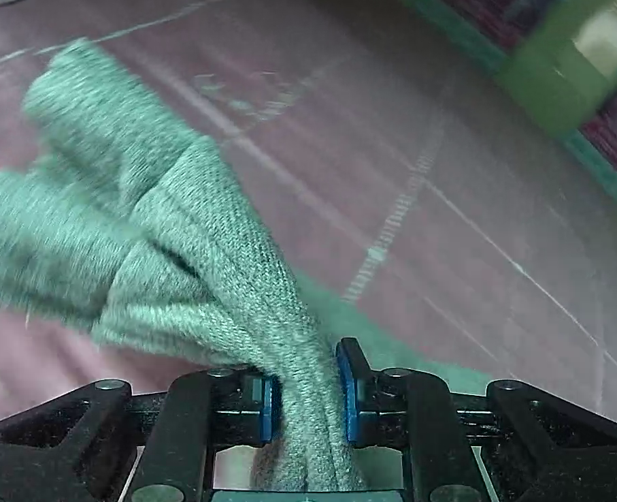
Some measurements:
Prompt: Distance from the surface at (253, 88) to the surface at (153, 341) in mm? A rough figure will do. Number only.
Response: 366

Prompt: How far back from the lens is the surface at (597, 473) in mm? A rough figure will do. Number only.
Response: 63

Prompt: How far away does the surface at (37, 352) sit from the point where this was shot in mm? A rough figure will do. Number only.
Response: 200

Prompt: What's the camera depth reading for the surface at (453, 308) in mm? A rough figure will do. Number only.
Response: 420

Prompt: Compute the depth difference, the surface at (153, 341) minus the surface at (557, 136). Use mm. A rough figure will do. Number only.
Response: -1607

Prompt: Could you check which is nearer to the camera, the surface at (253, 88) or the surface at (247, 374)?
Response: surface at (247, 374)

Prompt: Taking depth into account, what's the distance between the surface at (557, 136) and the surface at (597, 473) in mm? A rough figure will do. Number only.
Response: 1976

